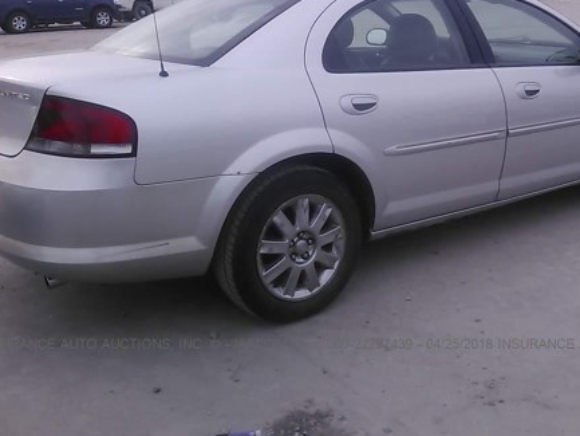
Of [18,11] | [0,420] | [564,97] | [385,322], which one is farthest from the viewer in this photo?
[18,11]

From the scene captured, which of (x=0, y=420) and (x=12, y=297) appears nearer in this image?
(x=0, y=420)

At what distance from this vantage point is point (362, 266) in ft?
12.8

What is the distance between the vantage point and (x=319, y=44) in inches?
125

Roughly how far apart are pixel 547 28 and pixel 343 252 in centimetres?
201

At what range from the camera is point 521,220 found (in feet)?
14.8

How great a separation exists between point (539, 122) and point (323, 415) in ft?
7.24

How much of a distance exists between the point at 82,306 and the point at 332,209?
133 cm

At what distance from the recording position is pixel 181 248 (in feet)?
9.45

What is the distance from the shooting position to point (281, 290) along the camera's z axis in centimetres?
318

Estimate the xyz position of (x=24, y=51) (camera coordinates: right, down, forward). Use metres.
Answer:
(-6.22, -3.90, 16.64)

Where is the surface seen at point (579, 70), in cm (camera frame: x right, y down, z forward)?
(174, -89, 415)

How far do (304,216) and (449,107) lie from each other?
0.99m

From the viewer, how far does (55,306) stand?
351cm

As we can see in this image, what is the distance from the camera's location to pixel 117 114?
268cm

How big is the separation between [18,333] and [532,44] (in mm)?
3209

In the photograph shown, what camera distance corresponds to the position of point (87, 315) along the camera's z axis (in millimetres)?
3423

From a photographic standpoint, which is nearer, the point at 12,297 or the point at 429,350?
the point at 429,350

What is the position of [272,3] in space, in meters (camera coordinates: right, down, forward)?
(-0.08, -1.04, 3.39)

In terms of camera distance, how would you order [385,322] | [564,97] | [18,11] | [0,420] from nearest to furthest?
[0,420] < [385,322] < [564,97] < [18,11]

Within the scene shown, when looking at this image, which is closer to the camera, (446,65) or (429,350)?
(429,350)

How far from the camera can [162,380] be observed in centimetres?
289

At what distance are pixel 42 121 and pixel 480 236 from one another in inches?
103
